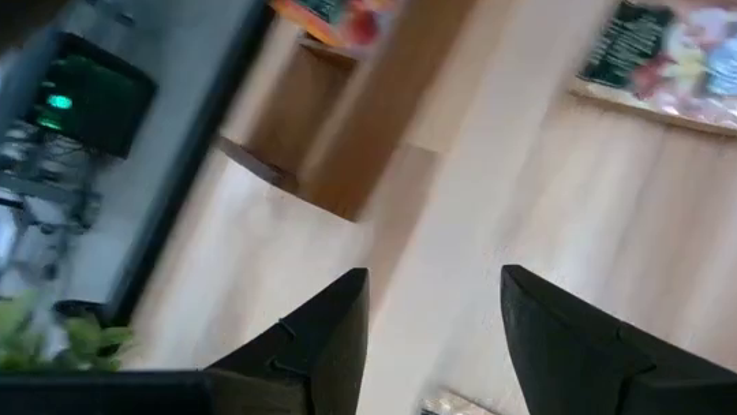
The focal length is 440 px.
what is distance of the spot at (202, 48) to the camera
The spot at (202, 48) sits about 92.0 in away.
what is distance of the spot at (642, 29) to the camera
The spot at (642, 29) sits about 7.6 in away.
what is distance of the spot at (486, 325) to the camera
The spot at (486, 325) sits about 7.9 in away.
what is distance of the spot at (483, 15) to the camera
The spot at (483, 15) sits about 10.1 in away.
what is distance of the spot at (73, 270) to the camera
The spot at (73, 270) sits about 98.0 in away.
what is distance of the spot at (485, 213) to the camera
The spot at (485, 213) sits about 8.6 in away.
